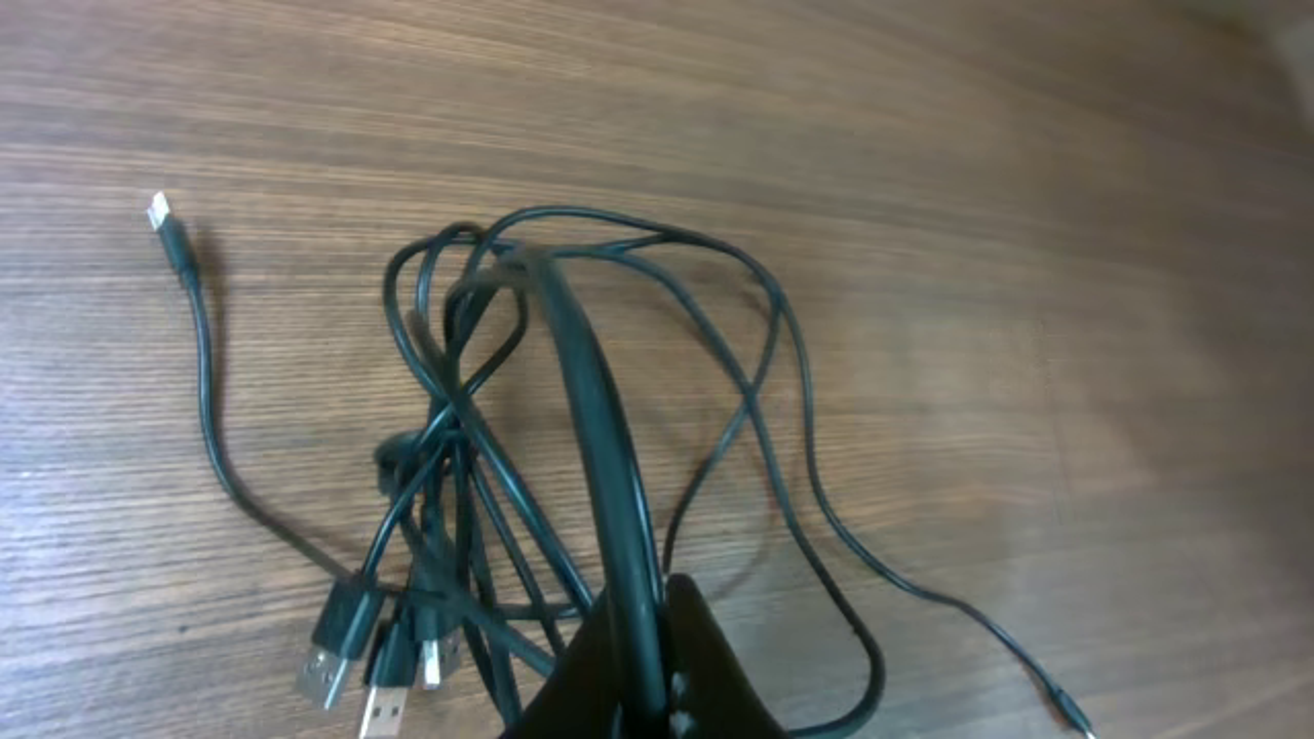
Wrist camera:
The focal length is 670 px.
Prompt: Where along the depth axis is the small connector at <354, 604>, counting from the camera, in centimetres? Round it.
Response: Depth: 19 centimetres.

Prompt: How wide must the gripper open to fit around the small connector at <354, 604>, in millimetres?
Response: roughly 15 millimetres

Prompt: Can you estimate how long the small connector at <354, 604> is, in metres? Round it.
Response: About 0.04 metres.

